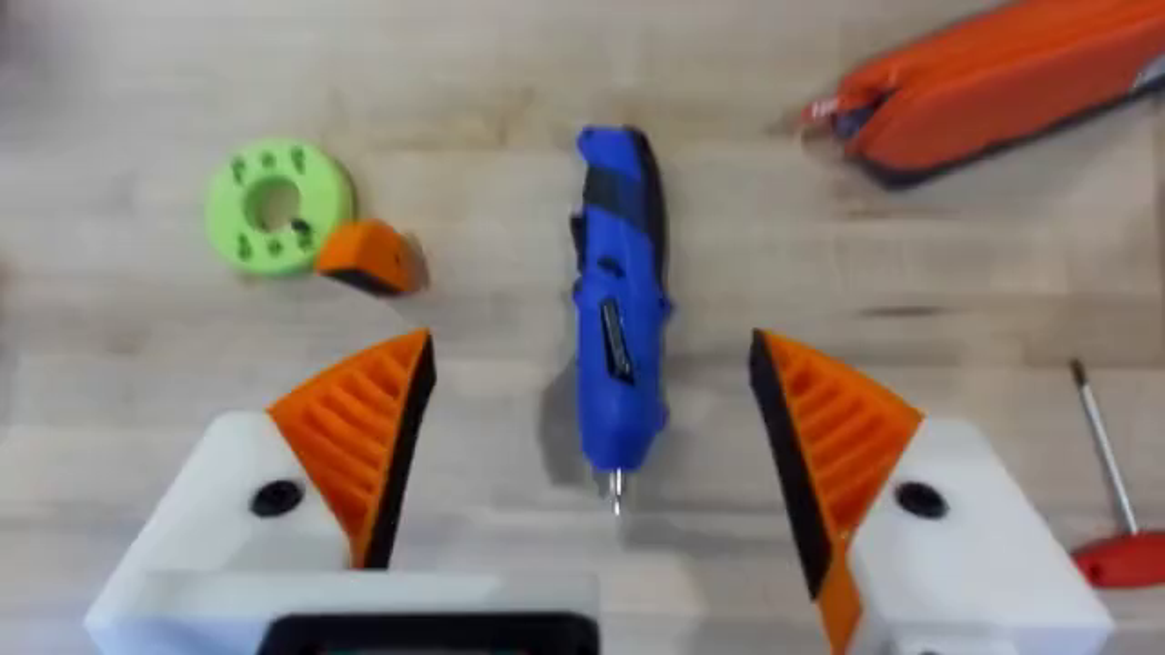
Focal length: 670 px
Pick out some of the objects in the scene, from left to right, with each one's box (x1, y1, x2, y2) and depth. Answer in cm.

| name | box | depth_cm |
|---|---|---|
| green round ring | [206, 140, 353, 277] | 41.2 |
| orange plastic block | [315, 220, 422, 297] | 35.4 |
| blue electric screwdriver | [570, 126, 672, 515] | 37.5 |
| orange utility knife | [803, 0, 1165, 187] | 32.0 |
| red handled screwdriver | [1070, 360, 1165, 590] | 35.5 |

